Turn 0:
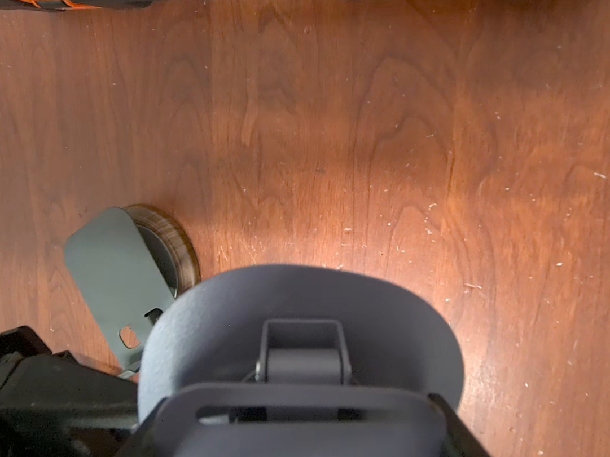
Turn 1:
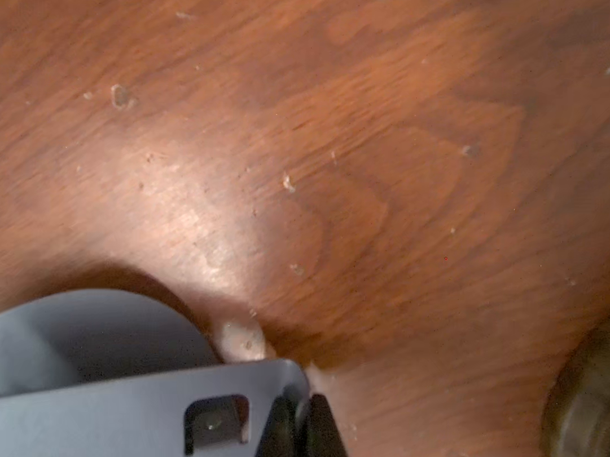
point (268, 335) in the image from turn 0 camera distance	9 centimeters.
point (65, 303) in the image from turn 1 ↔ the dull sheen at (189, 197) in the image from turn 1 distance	4 centimeters.
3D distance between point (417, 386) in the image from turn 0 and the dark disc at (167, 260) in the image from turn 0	20 centimeters.
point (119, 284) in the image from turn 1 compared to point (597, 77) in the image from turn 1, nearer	Point (597, 77) in the image from turn 1.
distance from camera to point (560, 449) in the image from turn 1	11 centimeters.
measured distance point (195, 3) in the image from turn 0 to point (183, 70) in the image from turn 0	4 centimeters.
